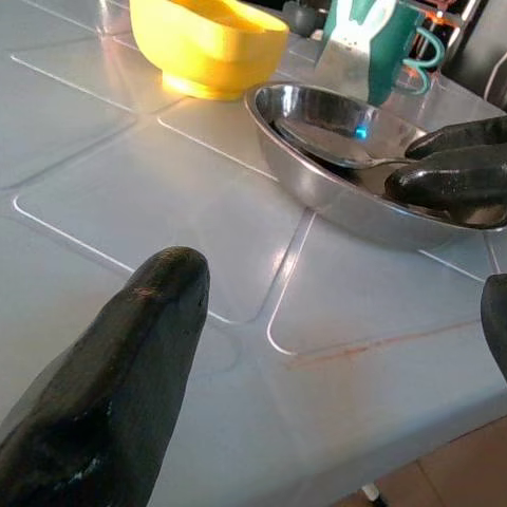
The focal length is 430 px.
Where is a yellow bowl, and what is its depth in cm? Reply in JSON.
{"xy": [214, 48], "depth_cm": 24.9}
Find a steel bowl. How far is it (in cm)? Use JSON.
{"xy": [346, 195], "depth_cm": 19.2}
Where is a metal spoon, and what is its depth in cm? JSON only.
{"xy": [318, 142], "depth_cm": 26.7}
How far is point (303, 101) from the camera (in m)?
0.282
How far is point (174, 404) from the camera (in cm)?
8.1
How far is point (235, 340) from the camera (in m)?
0.138
